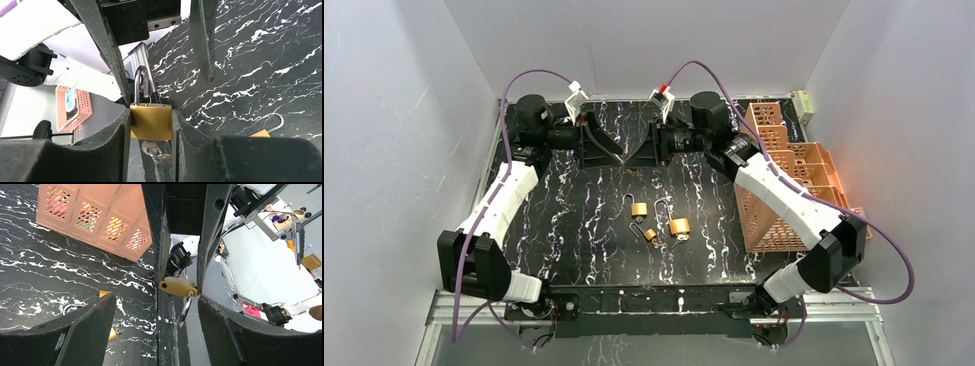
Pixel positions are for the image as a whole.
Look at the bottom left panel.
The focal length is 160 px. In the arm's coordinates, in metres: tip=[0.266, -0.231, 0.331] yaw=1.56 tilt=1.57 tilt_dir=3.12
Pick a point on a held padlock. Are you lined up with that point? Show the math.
Held padlock: pixel (177, 287)
Where the gripper would land if lowered straight down: (75, 361)
Offset right in the image ≈ 0.017 m
Offset up in the image ≈ 0.009 m
Image right, in the arm's axes = (cos(yaw), sin(yaw)) = (cos(1.56), sin(1.56)) = (0.011, 1.000)
Image up, in the arm's axes = (-sin(yaw), cos(yaw)) = (-1.000, 0.011)
Move = offset right × image right + offset up × image up = 0.017 × (0.011, 1.000) + 0.009 × (-1.000, 0.011) = (-0.009, 0.017) m
New position = tip + move = (0.266, -0.231) + (-0.009, 0.017) = (0.257, -0.214) m
Length of the move = √((-0.009)² + 0.017²) = 0.019 m
Lined up (within 0.02 m)? 0.019 < 0.02, so yes
